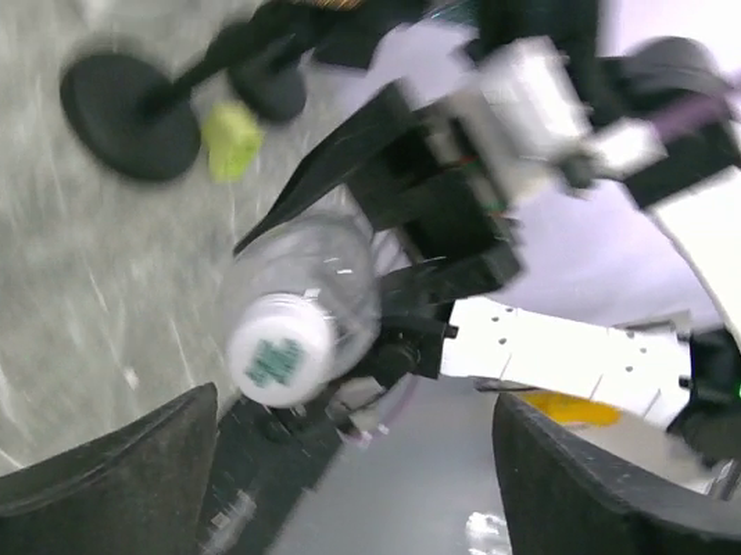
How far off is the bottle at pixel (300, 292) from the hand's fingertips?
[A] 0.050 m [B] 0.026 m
[A] 0.050 m
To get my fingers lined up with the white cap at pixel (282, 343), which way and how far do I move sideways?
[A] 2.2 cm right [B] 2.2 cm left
[B] 2.2 cm left
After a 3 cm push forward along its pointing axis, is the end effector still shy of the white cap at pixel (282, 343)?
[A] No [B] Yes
[A] No
